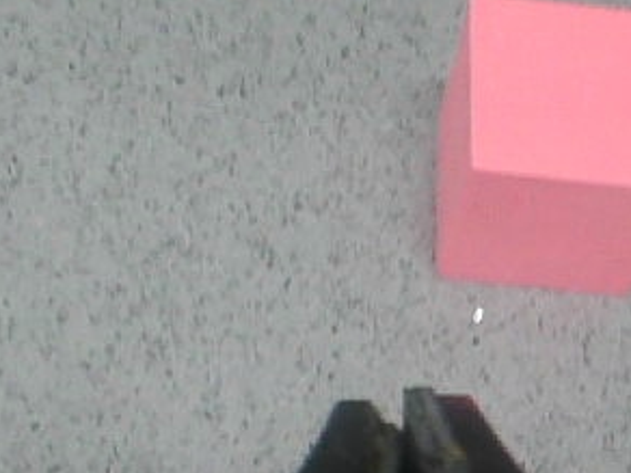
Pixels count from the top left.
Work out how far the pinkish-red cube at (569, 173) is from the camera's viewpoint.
262 mm
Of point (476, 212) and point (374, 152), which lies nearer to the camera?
Point (476, 212)
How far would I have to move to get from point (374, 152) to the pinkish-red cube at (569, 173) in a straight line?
86 mm
